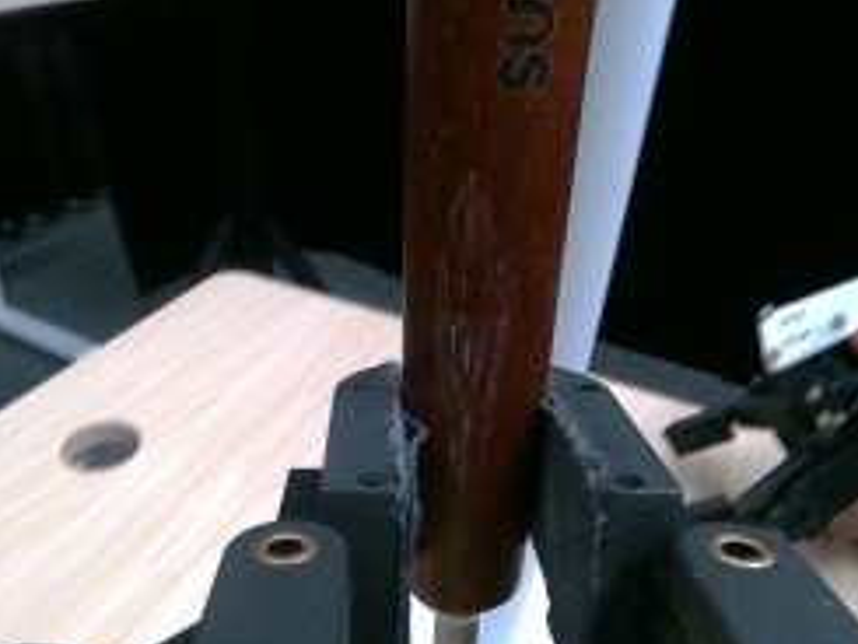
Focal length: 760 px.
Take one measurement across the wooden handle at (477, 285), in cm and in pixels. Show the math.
Actual size: about 1.6 cm
Edges: (405, 282), (555, 290)
Size in the image = sqrt((555 - 405)^2 + (290 - 282)^2) = 150 px
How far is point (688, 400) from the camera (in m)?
1.483
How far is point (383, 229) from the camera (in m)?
1.628
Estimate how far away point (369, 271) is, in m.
2.001
